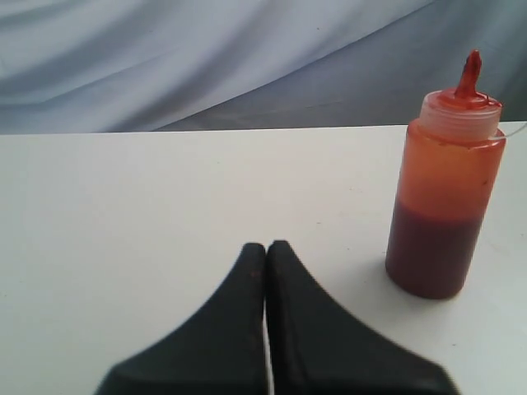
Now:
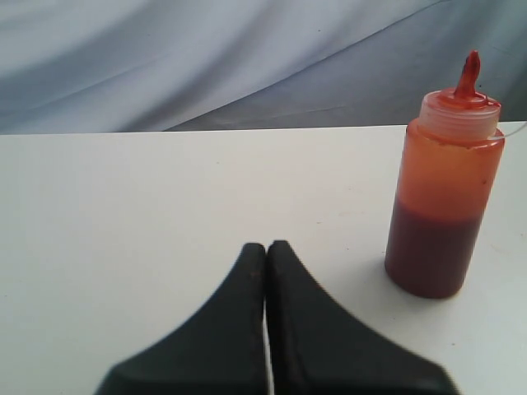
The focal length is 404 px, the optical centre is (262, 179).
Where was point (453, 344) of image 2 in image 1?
[453, 344]
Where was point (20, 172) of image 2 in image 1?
[19, 172]
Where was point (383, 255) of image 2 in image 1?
[383, 255]
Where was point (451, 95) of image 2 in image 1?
[452, 95]
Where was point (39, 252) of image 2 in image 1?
[38, 252]
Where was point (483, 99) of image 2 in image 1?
[484, 99]
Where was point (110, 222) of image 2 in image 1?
[109, 222]
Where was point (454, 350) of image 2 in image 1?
[455, 351]
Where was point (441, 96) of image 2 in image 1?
[442, 96]
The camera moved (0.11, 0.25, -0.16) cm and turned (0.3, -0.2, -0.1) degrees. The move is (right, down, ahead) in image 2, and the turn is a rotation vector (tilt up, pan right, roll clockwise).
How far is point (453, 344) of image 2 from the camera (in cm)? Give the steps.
Same point in image 1: (453, 344)
Lens distortion: small
Corrected for the turn = (453, 344) rotated by (-0.3, 0.2, 0.1) degrees = (455, 347)
Parallax in y = 347 - 344 = 3 px, too small to triangulate
Depth by eye ≈ 32.3 cm
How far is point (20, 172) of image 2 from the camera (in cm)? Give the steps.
Same point in image 1: (19, 172)
Lens distortion: small
Corrected for the turn = (19, 172) rotated by (-0.3, 0.2, 0.1) degrees = (21, 174)
Parallax in y = 174 - 172 = 2 px, too small to triangulate
Depth by eye ≈ 59.3 cm
